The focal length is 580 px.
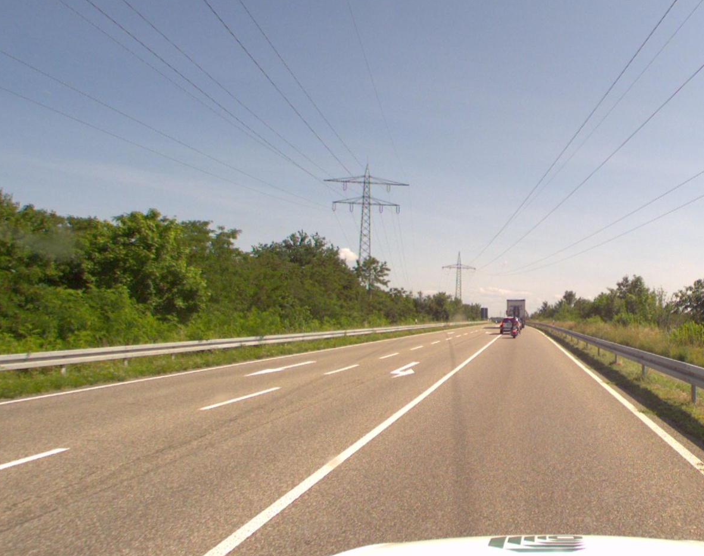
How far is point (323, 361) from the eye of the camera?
2109 cm

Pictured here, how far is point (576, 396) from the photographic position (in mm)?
10077

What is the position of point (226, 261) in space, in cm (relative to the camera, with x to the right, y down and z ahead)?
(-728, -91, 4110)

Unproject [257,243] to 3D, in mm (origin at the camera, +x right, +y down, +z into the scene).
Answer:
(-9758, -3816, 73585)

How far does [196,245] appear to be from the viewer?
36974mm

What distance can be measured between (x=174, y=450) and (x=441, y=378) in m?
7.73

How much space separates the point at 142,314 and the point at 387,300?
45.2 m

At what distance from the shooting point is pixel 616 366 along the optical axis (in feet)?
47.7

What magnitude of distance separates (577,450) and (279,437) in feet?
12.7

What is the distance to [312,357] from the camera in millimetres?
23155

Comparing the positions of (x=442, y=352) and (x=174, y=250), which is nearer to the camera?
(x=442, y=352)

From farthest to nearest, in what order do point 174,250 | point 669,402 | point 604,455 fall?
point 174,250
point 669,402
point 604,455

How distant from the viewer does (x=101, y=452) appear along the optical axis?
7731 millimetres

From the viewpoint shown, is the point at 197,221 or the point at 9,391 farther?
the point at 197,221

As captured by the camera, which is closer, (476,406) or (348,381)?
(476,406)

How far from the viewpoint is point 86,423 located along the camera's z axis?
9.94 m

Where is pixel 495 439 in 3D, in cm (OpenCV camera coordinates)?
(176, 197, 688)

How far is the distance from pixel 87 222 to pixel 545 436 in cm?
3048

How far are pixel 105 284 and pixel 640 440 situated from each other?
25849 millimetres

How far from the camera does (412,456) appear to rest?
20.8 feet

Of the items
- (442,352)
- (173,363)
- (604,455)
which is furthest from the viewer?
(442,352)

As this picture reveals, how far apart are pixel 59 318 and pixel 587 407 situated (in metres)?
18.3

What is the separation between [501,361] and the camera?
61.5ft
